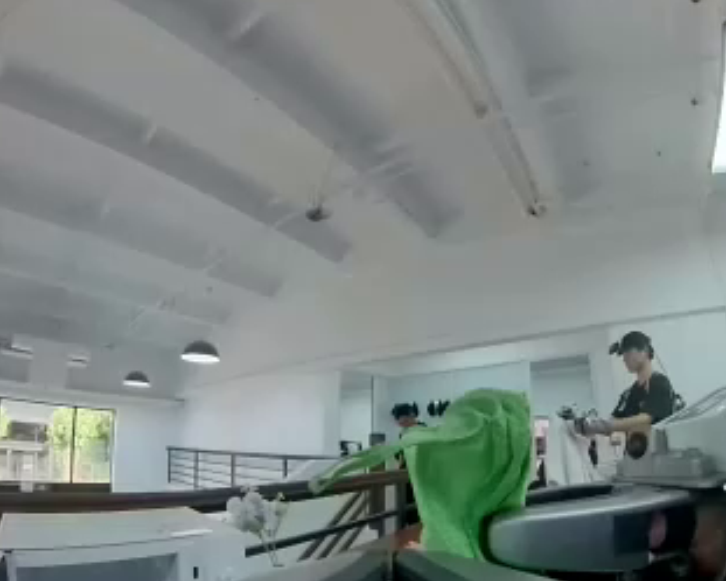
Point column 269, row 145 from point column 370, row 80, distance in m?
1.13 meters

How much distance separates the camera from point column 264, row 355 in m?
5.28 meters

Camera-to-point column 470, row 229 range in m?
3.94 meters

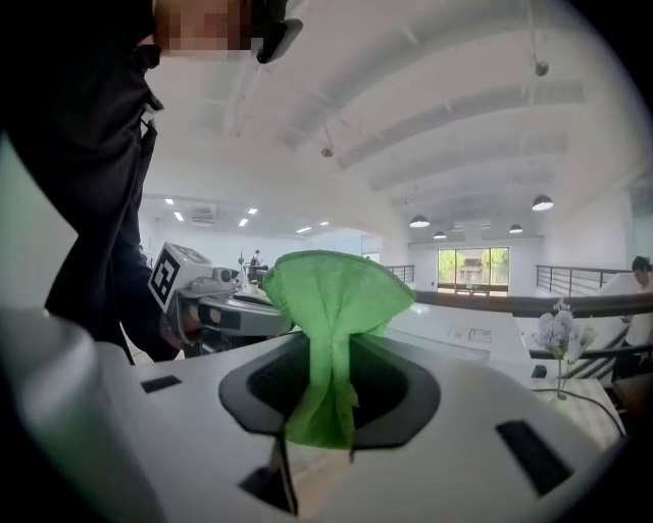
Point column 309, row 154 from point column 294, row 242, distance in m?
3.26 meters

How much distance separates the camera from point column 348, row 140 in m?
2.70 meters

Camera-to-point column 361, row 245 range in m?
5.68 meters

